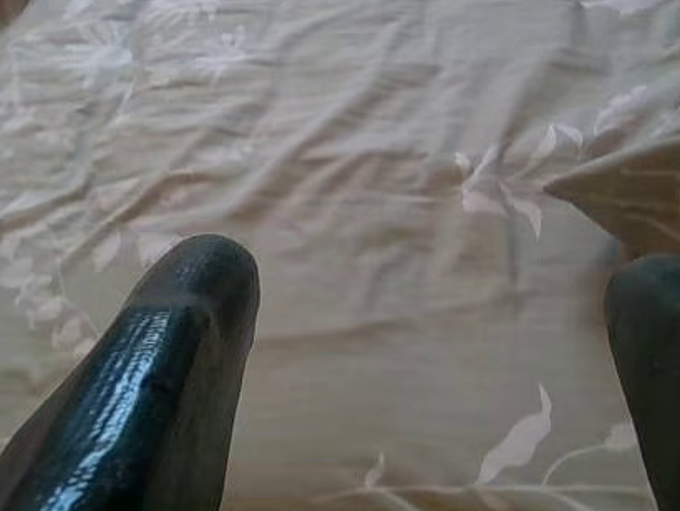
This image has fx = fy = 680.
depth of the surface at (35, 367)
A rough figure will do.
47 cm
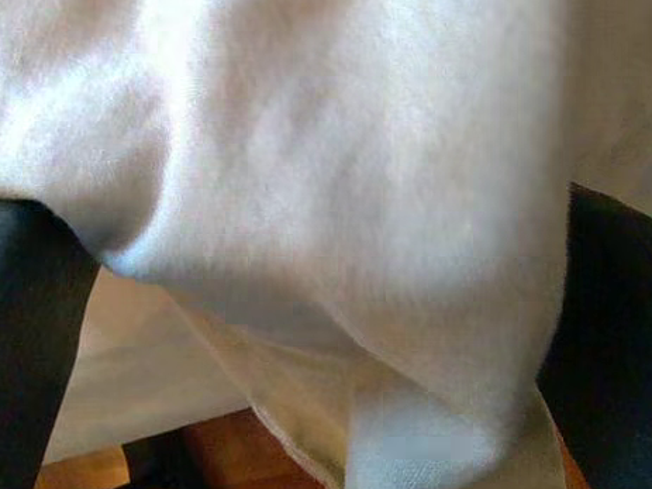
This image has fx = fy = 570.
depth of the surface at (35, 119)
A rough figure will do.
7 cm
